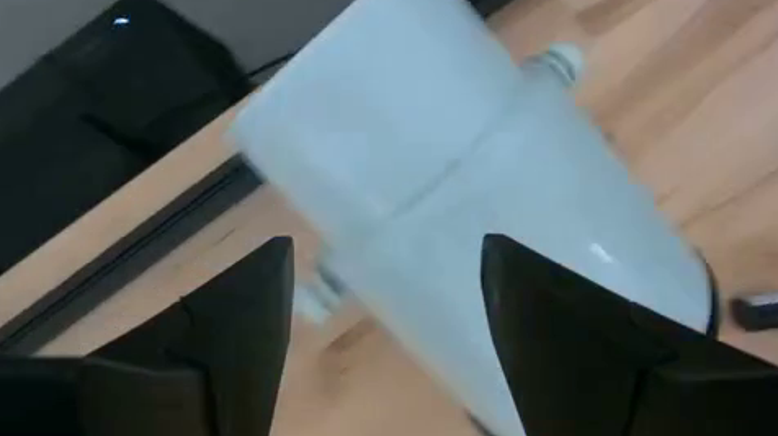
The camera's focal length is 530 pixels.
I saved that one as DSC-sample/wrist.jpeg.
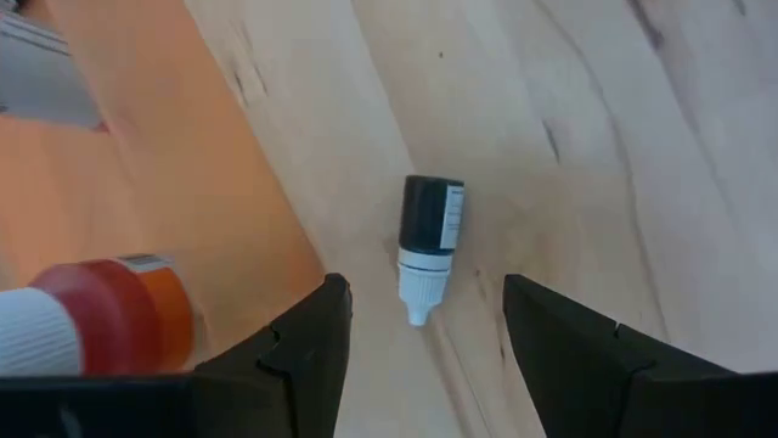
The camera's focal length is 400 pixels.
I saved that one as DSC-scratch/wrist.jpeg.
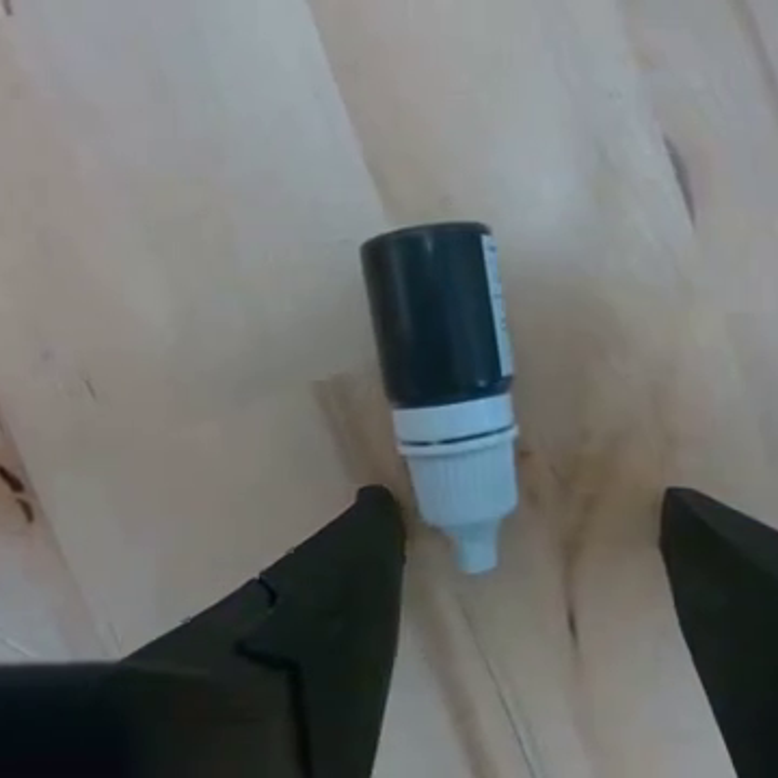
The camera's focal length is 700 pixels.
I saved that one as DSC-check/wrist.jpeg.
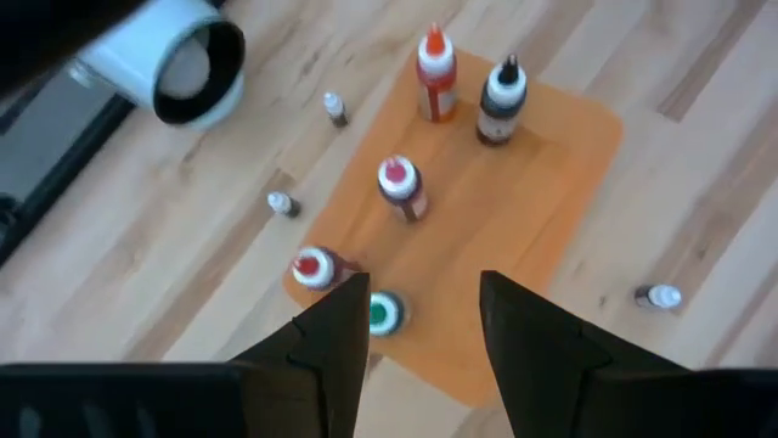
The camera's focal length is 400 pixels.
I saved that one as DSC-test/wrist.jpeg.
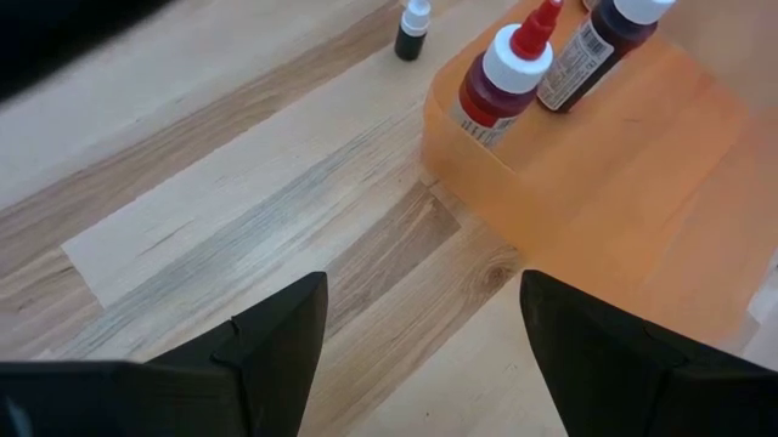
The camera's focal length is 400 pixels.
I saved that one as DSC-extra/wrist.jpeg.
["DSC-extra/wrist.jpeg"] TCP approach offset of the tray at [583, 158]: 18.1 centimetres
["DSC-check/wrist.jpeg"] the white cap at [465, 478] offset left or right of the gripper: 1.1 centimetres left
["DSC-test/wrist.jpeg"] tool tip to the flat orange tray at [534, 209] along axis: 25.6 centimetres
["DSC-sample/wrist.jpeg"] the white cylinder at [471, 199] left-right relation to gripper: Right
